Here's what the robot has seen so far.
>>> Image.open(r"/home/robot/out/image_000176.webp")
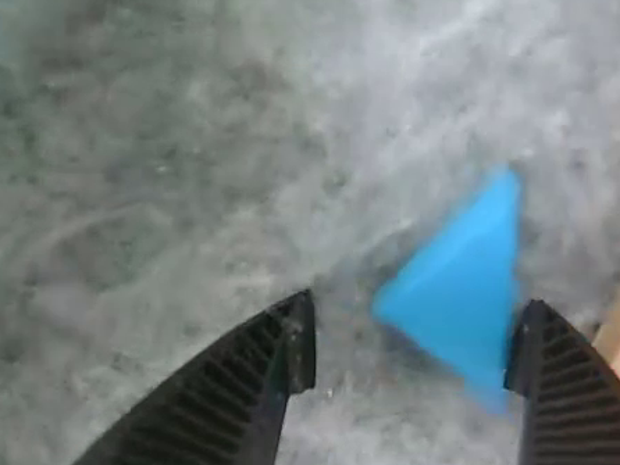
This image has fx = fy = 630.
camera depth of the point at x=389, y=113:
0.117 m.
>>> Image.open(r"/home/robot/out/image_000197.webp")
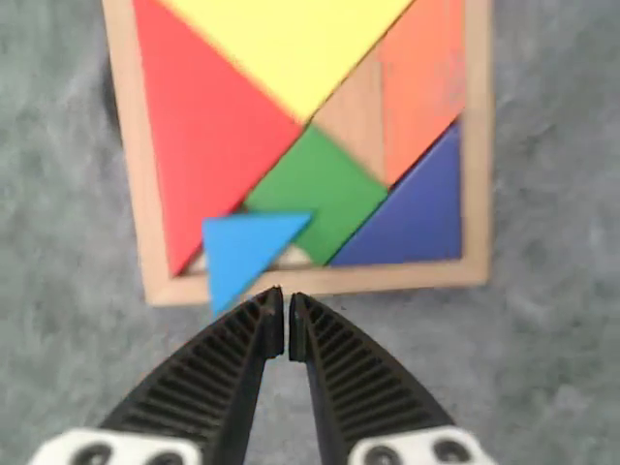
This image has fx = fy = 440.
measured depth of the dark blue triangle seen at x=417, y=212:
0.160 m.
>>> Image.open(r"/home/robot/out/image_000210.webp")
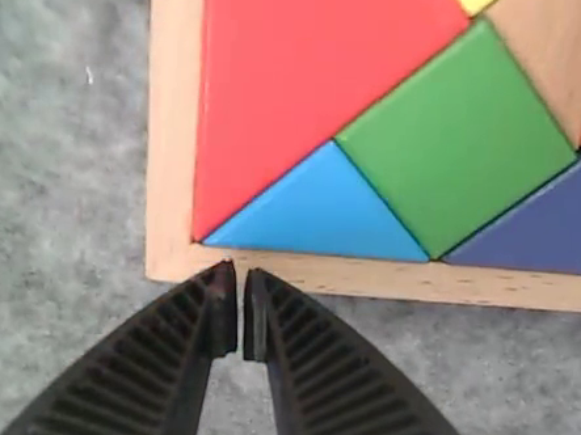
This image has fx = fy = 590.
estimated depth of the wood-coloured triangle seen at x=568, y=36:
0.128 m.
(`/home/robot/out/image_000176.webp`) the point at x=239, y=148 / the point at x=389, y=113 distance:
0.030 m.
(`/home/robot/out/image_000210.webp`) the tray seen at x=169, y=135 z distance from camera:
0.132 m.
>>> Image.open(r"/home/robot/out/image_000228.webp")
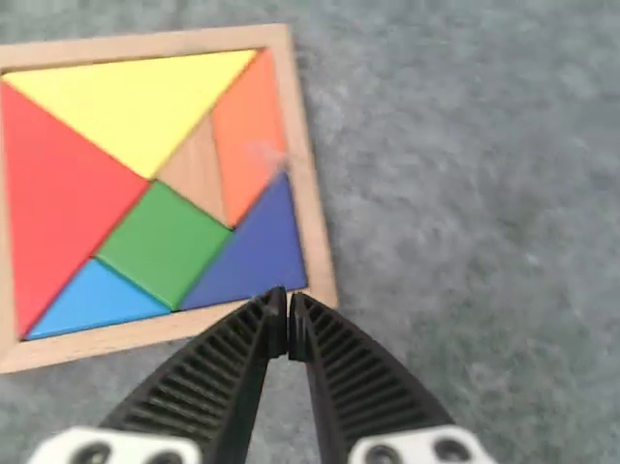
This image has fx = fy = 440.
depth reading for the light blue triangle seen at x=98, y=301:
0.160 m.
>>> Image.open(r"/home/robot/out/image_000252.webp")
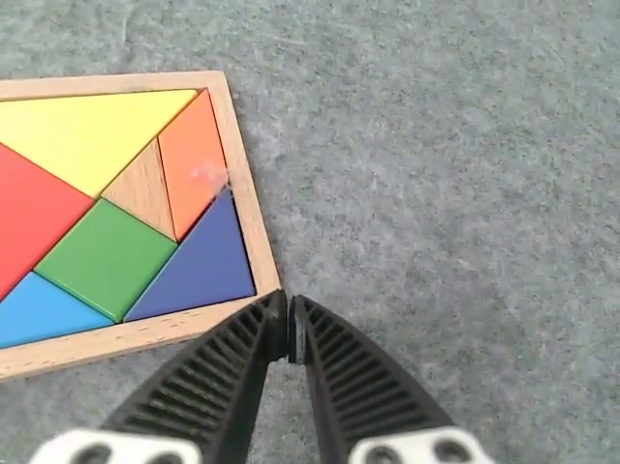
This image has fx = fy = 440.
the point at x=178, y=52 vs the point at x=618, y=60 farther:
The point at x=618, y=60.
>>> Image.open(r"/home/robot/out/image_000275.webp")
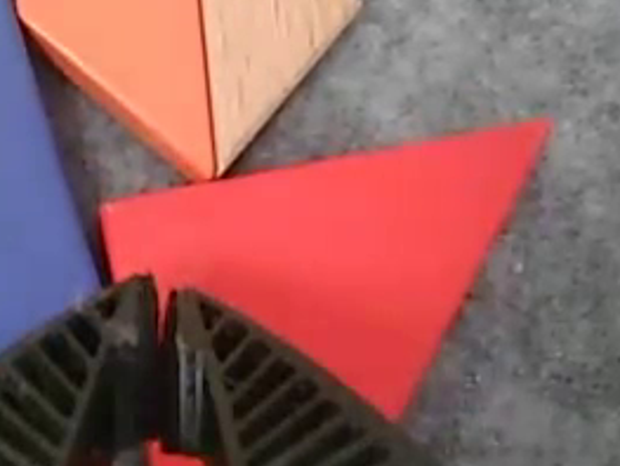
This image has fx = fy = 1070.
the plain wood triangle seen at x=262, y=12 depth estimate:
0.154 m.
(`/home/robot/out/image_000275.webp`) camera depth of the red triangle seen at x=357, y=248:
0.152 m.
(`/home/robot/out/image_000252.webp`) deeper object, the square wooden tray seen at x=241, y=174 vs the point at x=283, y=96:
The point at x=283, y=96.
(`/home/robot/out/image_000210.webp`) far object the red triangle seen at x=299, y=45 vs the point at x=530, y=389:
The point at x=530, y=389.
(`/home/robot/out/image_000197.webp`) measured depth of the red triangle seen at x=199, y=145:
0.151 m.
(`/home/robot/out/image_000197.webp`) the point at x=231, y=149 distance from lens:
0.151 m.
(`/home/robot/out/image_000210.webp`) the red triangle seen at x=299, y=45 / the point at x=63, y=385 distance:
0.080 m.
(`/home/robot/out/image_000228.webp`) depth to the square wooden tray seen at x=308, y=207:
0.179 m.
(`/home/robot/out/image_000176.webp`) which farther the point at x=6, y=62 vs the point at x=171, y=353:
The point at x=171, y=353.
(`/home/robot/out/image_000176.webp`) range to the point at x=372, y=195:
0.123 m.
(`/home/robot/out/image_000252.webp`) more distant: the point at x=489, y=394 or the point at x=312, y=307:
The point at x=489, y=394.
